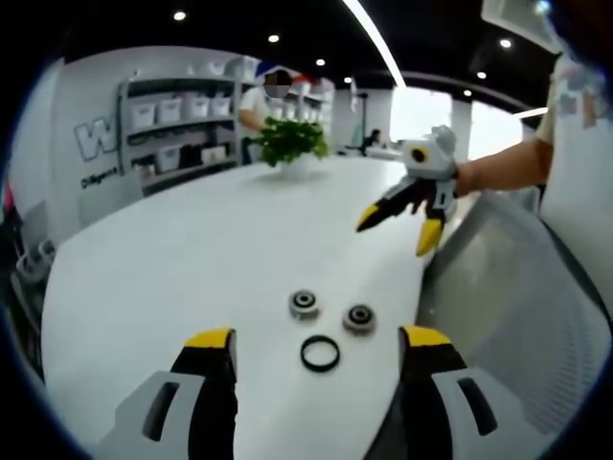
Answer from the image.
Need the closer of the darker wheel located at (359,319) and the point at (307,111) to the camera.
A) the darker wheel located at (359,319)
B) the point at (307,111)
A
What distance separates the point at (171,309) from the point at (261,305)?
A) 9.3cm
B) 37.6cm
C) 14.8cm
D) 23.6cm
C
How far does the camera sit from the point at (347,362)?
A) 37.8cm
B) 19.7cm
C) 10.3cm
B
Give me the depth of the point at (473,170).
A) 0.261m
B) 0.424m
A
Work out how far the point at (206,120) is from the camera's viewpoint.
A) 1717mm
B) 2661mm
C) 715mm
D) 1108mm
A
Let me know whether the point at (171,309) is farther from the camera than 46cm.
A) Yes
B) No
B
